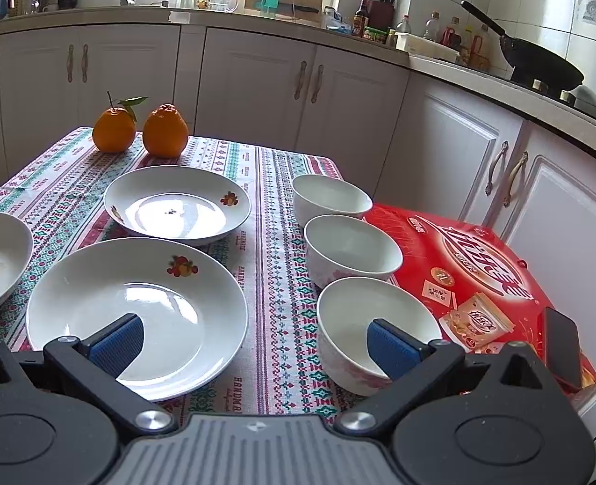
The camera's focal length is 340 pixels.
Prompt: Quick one: depth of point (x=293, y=266), in meters? Number only.
Response: 0.40

Prompt: From this vantage point, how far off is point (x=530, y=326), in meters? Number only.
Response: 0.43

Prompt: What's the z-distance of point (x=357, y=203) from the camera, in meters? Number only.
Response: 0.48

